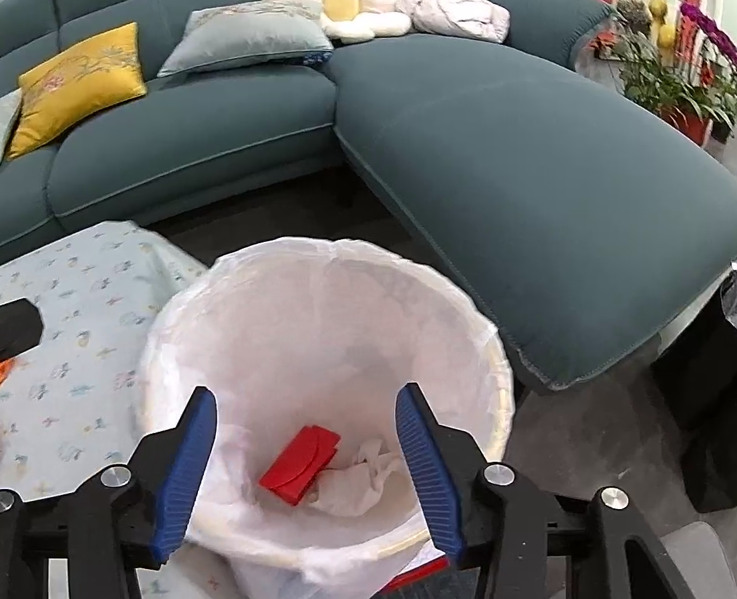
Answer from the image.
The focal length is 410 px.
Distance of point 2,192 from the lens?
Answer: roughly 64.7 cm
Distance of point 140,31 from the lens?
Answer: roughly 95.2 cm
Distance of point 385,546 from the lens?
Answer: roughly 19.0 cm
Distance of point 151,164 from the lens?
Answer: roughly 75.1 cm
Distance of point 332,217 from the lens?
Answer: roughly 113.0 cm
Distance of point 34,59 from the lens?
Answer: roughly 84.5 cm
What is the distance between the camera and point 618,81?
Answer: roughly 129.7 cm
